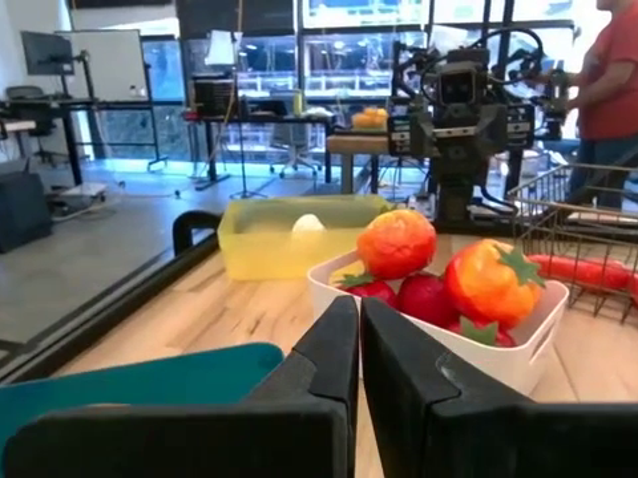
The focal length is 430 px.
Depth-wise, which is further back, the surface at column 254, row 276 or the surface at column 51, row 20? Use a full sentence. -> Comparing the surface at column 254, row 276 with the surface at column 51, row 20, the object at greater depth is the surface at column 51, row 20.
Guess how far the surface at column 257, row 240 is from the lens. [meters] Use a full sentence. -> The surface at column 257, row 240 appears at a camera distance of 0.554 metres.
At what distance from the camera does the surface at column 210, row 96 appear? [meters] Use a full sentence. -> The distance between the lens and the surface at column 210, row 96 is 3.724 metres.
